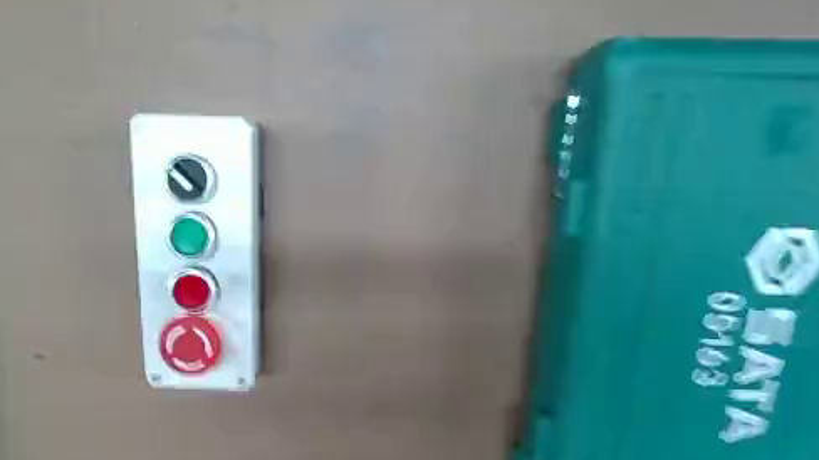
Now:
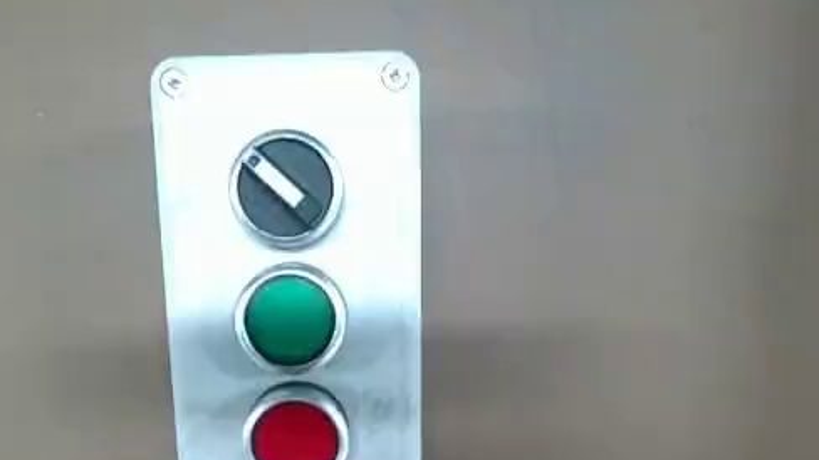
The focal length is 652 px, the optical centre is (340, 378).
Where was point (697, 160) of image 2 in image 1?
[423, 159]
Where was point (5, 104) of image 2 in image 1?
[52, 109]
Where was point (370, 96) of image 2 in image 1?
[227, 138]
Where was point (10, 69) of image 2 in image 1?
[55, 90]
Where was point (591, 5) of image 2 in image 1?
[366, 72]
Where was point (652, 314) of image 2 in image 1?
[399, 241]
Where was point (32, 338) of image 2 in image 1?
[67, 237]
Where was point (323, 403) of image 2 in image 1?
[204, 276]
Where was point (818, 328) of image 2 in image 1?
[488, 253]
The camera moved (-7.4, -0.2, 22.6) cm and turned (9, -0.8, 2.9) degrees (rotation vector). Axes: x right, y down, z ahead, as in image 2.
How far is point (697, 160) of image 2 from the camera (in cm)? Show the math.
In image 1: (423, 159)
Lens distortion: small
Corrected for the turn = (423, 159) rotated by (-9, 0.8, -2.9) degrees = (421, 264)
Shift in x = 421 − 697 = -276 px
Pixels from centre = 421 − 340 = 81 px
Depth = (focal length × move right − pixels from centre × move ahead) / shift = (652 × (-7.4) − 81 × 22.6) / (-276) = (-4824.8 − 1830.6) / (-276) = -6655.4 / (-276) = 24.1 cm
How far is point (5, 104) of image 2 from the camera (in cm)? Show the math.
In image 1: (52, 109)
Lens distortion: small
Corrected for the turn = (52, 109) rotated by (-9, 0.8, -2.9) degrees = (66, 237)
Shift in y = 237 − 104 = 133 px
Pixels from centre = 237 − 378 = -141 px
Depth = (focal length × move down − pixels from centre × move ahead) / shift = (652 × (-0.2) − (-141) × 22.6) / 133 = (-130.4 − (-3186.6)) / 133 = 3056.2 / 133 = 23.0 cm
